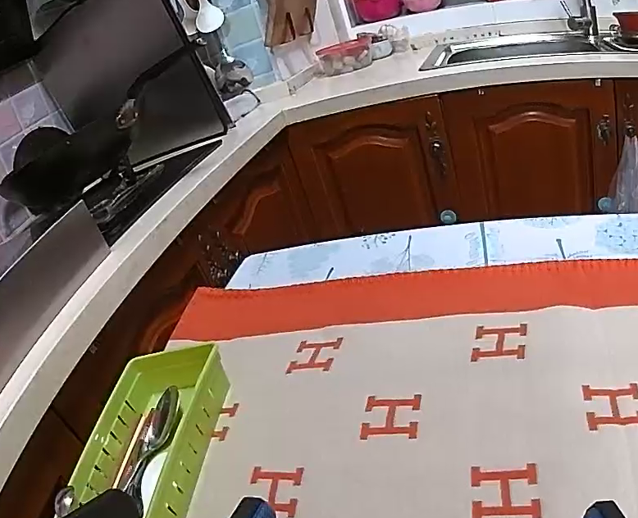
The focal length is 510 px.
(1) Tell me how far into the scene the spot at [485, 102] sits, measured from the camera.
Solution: about 0.993 m
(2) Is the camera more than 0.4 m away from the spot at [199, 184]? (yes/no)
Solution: yes
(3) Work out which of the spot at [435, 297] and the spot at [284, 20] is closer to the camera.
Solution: the spot at [435, 297]
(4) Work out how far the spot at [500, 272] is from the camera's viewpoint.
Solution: about 0.495 m
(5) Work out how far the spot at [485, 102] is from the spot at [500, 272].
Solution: about 0.629 m
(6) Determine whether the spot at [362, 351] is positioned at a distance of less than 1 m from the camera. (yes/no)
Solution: yes
